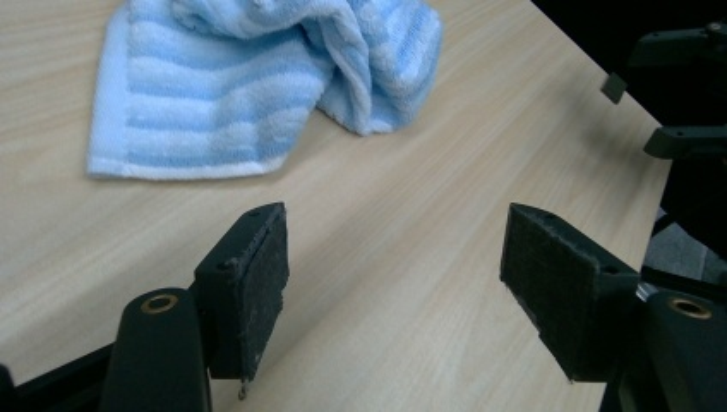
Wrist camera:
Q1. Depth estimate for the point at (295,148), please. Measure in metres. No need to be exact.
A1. Close to 0.19 m.

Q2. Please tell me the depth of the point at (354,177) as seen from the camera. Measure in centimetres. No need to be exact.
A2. It's about 20 cm away.

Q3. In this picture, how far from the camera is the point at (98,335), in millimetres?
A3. Somewhere near 126 mm.

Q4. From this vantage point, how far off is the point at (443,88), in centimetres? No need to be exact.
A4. Roughly 26 cm from the viewpoint.

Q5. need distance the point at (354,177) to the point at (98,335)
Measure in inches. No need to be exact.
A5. My estimate is 5 in.

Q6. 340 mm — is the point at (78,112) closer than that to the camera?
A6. yes

